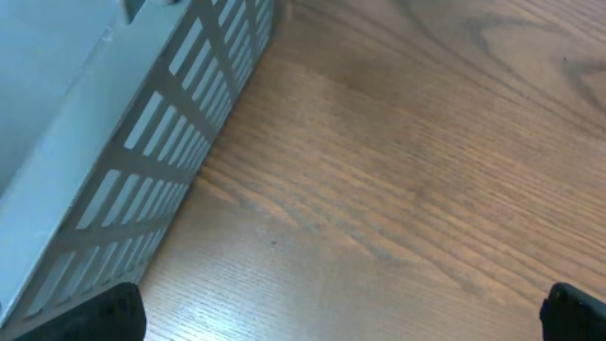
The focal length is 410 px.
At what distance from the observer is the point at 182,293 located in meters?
0.38

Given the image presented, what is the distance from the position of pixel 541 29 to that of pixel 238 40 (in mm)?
326

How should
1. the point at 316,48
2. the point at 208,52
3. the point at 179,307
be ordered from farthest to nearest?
the point at 316,48
the point at 179,307
the point at 208,52

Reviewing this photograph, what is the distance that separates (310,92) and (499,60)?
19.6 centimetres

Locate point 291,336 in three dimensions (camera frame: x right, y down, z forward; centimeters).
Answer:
(-0.9, 14.7, 37.1)

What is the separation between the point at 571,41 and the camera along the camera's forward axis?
1.323 ft

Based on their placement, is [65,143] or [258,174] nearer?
[65,143]

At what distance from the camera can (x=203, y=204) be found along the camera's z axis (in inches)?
15.13

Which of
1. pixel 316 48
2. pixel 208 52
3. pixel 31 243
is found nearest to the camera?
pixel 31 243

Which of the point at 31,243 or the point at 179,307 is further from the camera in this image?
the point at 179,307

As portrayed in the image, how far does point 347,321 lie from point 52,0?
403 mm

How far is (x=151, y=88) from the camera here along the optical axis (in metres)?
0.17

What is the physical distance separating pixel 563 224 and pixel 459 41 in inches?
8.22

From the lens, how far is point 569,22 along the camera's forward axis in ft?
1.33

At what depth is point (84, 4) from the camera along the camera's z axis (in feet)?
1.32

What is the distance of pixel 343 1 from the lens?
1.339ft

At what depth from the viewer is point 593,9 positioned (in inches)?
16.03

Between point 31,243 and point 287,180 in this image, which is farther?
point 287,180

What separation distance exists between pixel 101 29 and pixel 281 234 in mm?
254

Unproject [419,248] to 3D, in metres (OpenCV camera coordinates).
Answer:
(0.110, 0.073, 0.379)

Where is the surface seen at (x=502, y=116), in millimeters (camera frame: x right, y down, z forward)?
(199, -54, 394)

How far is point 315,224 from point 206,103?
0.16 metres

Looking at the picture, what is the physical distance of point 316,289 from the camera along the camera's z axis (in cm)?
37.5
